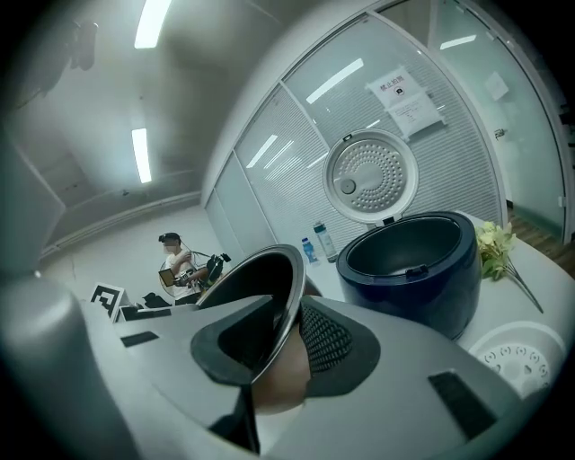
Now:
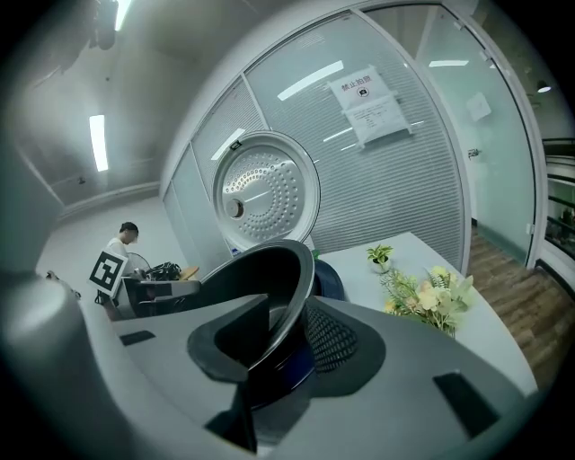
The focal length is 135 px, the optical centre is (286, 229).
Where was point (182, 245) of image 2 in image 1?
[226, 249]
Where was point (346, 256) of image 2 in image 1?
hidden
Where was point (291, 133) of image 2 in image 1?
[340, 132]
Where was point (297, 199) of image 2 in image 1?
[402, 175]
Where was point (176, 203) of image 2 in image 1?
[220, 209]
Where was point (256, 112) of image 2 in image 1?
[302, 116]
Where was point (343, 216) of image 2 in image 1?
hidden
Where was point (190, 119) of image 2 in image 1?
[230, 129]
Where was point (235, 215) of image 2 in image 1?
[350, 191]
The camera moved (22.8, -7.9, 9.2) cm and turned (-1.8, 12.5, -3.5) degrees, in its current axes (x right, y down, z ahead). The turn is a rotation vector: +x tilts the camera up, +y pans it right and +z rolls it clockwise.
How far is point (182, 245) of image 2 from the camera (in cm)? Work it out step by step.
Same point in image 1: (226, 249)
Lens distortion: too large to triangulate
Estimated depth: about 262.9 cm
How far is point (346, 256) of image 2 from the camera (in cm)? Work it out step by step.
Same point in image 1: hidden, so can't triangulate
Estimated depth: about 58.8 cm
